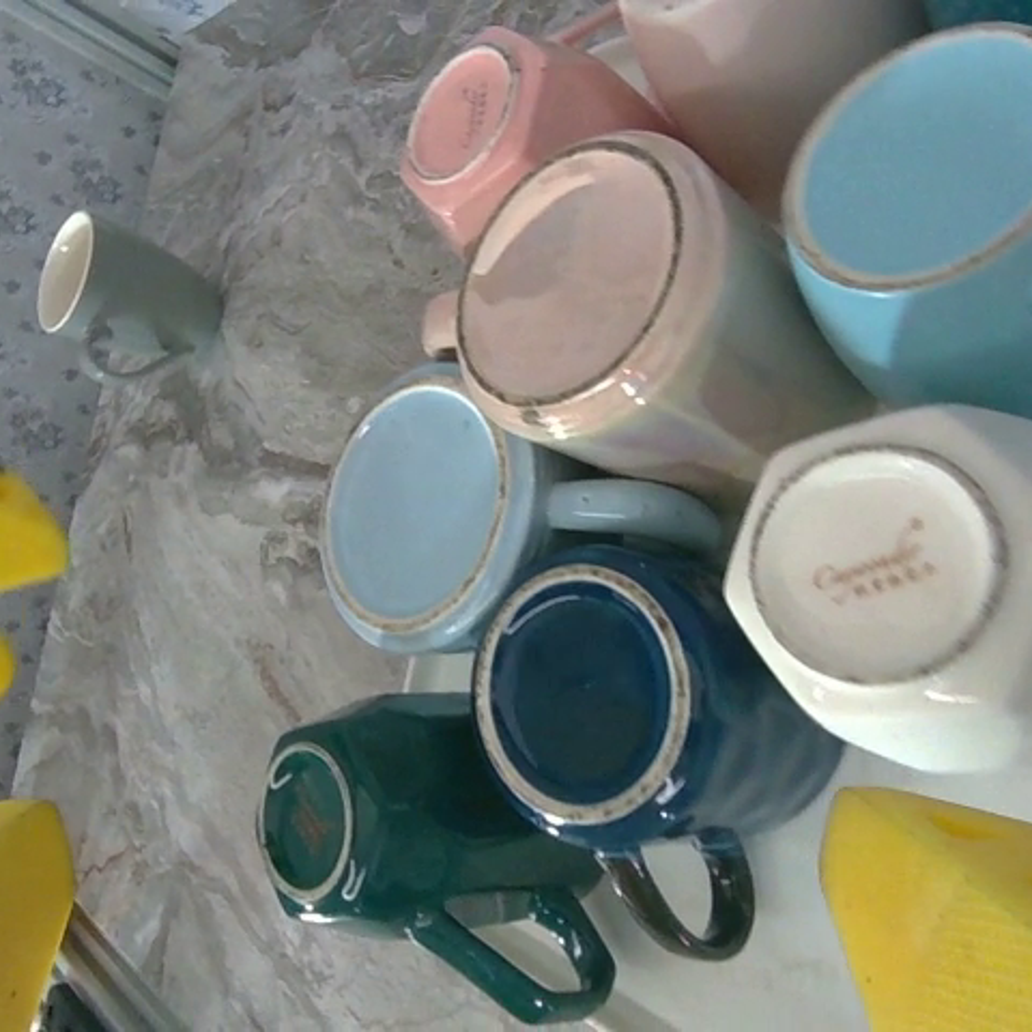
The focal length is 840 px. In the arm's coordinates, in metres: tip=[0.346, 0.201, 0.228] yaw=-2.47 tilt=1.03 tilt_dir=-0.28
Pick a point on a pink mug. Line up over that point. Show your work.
Pink mug: pixel (517, 97)
Spot straight below the gripper: (960, 808)
Offset right in the picture ≈ -0.048 m
Offset up in the picture ≈ 0.204 m
Picture right, in the arm's axes = (cos(yaw), sin(yaw)) = (cos(-2.47), sin(-2.47)) = (-0.783, -0.622)
Picture up, in the arm's axes = (-sin(yaw), cos(yaw)) = (0.622, -0.783)
Move = offset right × picture right + offset up × picture up = -0.048 × (-0.783, -0.622) + 0.204 × (0.622, -0.783) = (0.164, -0.130) m
Target = tip + move = (0.346, 0.201) + (0.164, -0.130) = (0.510, 0.071) m
Length of the move = √(0.164² + (-0.130)²) = 0.209 m
Lined up already (within 0.02 m)? 0.209 ≥ 0.02, so no
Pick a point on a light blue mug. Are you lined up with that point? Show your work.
Light blue mug: pixel (441, 504)
Spot straight below the gripper: (960, 808)
Offset right in the picture ≈ -0.115 m
Offset up in the picture ≈ 0.100 m
Picture right, in the arm's axes = (cos(yaw), sin(yaw)) = (cos(-2.47), sin(-2.47)) = (-0.783, -0.622)
Picture up, in the arm's axes = (-sin(yaw), cos(yaw)) = (0.622, -0.783)
Move = offset right × picture right + offset up × picture up = -0.115 × (-0.783, -0.622) + 0.100 × (0.622, -0.783) = (0.152, -0.007) m
Target = tip + move = (0.346, 0.201) + (0.152, -0.007) = (0.498, 0.194) m
Length of the move = √(0.152² + (-0.007)²) = 0.152 m
Lined up (within 0.02 m)? 0.152 ≥ 0.02, so no
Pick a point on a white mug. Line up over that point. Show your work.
White mug: pixel (923, 579)
Spot straight below the gripper: (960, 808)
Offset right in the picture ≈ 0.030 m (as if seen from straight overhead; perspective puts the point's pixel left of the landing spot)
Offset up in the picture ≈ 0.040 m
Picture right, in the arm's axes = (cos(yaw), sin(yaw)) = (cos(-2.47), sin(-2.47)) = (-0.783, -0.622)
Picture up, in the arm's axes = (-sin(yaw), cos(yaw)) = (0.622, -0.783)
Move = offset right × picture right + offset up × picture up = 0.030 × (-0.783, -0.622) + 0.040 × (0.622, -0.783) = (0.001, -0.050) m
Target = tip + move = (0.346, 0.201) + (0.001, -0.050) = (0.347, 0.151) m
Length of the move = √(0.001² + (-0.050)²) = 0.050 m
Lined up already (within 0.02 m)? 0.050 ≥ 0.02, so no
